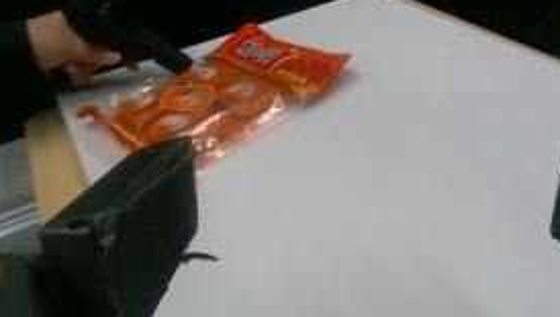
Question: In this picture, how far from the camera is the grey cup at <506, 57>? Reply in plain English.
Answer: This image doesn't seem to have a grey cup in it.

Question: In this photo, does the packet at <213, 97> lie less than 100 cm from the point the shot was taken from? Reply YES or NO.
Answer: YES.

